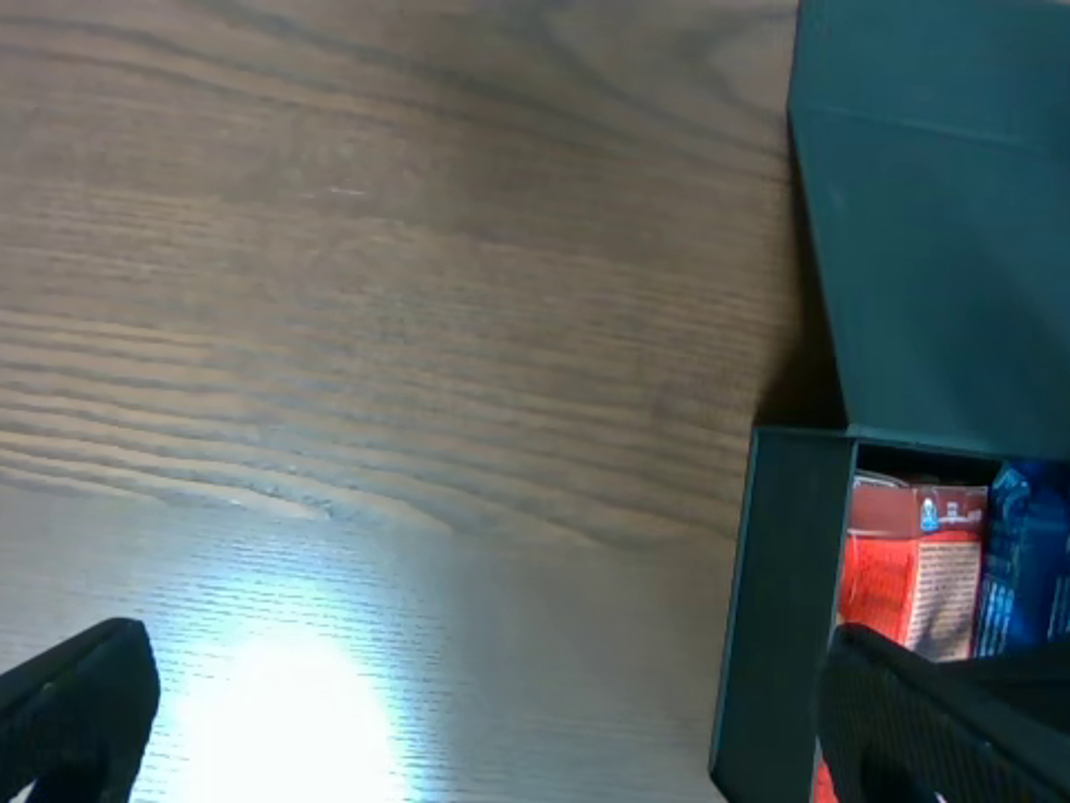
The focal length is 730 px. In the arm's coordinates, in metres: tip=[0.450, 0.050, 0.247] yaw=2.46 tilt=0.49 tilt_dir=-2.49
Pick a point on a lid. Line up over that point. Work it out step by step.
Lid: at (1002, 266)
Spot straight below the gripper: (414, 480)
Error right in the picture ≈ 0.274 m
Error up in the picture ≈ 0.104 m
Picture right, in the arm's axes = (cos(yaw), sin(yaw)) = (cos(2.46), sin(2.46)) = (-0.777, 0.630)
Picture up, in the arm's axes = (-sin(yaw), cos(yaw)) = (-0.630, -0.777)
Move = error right × picture right + error up × picture up = 0.274 × (-0.777, 0.630) + 0.104 × (-0.630, -0.777) = (-0.278, 0.092) m
Goal = tip + move = (0.450, 0.050) + (-0.278, 0.092) = (0.172, 0.142) m
Length of the move = √((-0.278)² + 0.092²) = 0.293 m
Lined up to begin with (within 0.02 m)? 0.293 ≥ 0.02, so no
